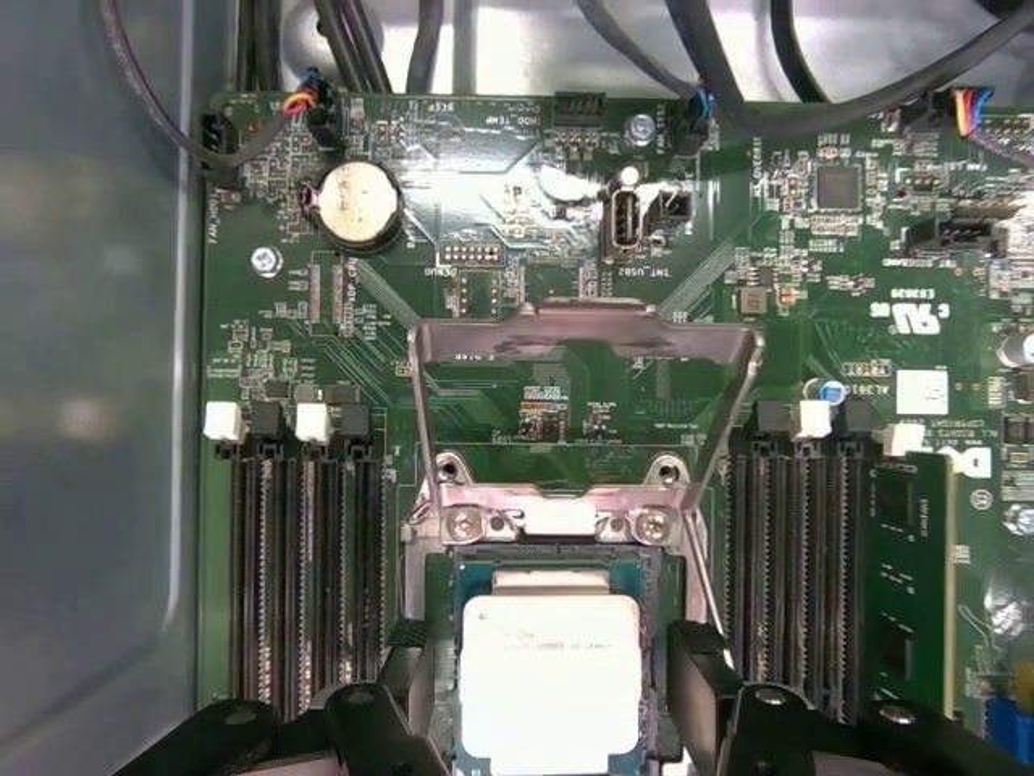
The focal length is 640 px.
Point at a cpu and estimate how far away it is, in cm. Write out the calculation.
Location: (550, 676)
Opposite edges: (458, 673), (643, 673)
Size in the image = 643 - 458 = 185 px
True size ~ 4.4 cm
Depth = focal length * true size / size in the image = 640 * 4.4 / 185 = 15.2 cm
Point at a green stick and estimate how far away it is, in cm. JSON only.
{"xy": [905, 600], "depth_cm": 14.3}
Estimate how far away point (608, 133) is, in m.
0.165
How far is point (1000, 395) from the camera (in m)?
0.165
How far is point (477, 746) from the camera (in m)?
0.152
